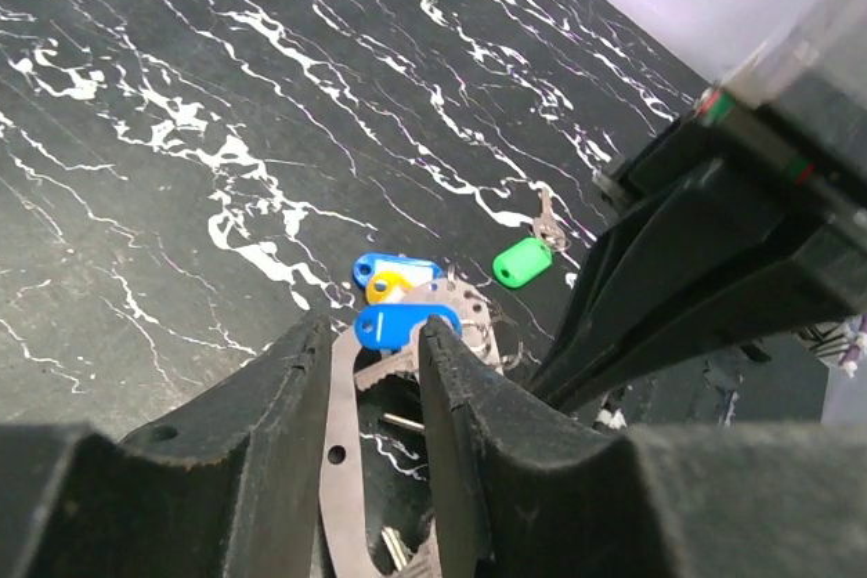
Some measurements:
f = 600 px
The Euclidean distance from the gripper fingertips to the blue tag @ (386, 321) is 12.4 cm.
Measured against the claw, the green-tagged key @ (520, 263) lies right.
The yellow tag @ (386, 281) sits 14.5 cm from the gripper's fingertips.
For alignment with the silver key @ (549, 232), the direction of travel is right.
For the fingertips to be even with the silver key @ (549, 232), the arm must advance 17.5 cm.
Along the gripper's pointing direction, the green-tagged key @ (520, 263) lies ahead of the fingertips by 14.2 cm.
